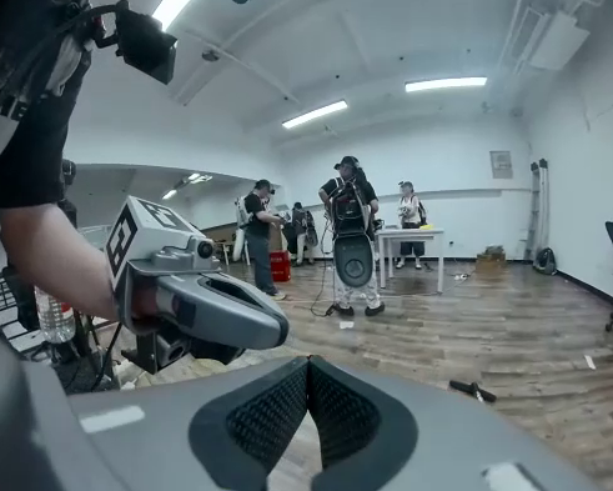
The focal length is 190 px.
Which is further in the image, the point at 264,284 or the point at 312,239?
the point at 312,239

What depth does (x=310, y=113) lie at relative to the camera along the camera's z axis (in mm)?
2911

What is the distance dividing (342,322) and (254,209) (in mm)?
1651

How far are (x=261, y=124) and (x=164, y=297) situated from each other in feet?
15.479

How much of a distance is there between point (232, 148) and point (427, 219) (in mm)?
4436

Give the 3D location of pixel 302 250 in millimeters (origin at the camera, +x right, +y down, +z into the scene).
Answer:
(-97, 124, 4801)

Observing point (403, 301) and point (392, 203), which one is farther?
point (392, 203)

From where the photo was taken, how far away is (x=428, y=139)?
333.3cm

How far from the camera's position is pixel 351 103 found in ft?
10.802

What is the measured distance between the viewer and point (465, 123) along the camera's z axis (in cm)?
286.9

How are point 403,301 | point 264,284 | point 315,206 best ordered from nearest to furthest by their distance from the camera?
point 403,301 < point 264,284 < point 315,206

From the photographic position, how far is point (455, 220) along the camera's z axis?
3.358m

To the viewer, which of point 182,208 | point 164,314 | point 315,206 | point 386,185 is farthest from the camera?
point 182,208

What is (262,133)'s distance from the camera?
13.737ft

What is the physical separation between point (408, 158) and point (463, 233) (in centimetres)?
198.9

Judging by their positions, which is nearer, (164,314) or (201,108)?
(164,314)

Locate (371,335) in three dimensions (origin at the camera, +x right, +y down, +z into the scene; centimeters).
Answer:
(53.2, 73.1, 138.6)

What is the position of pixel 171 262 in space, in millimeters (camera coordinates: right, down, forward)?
(-123, 14, 151)

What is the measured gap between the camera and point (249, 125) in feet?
12.621

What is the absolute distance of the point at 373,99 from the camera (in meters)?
3.119

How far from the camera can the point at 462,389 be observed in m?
0.658

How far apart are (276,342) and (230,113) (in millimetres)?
4551

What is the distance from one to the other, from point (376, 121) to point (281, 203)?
10.409ft
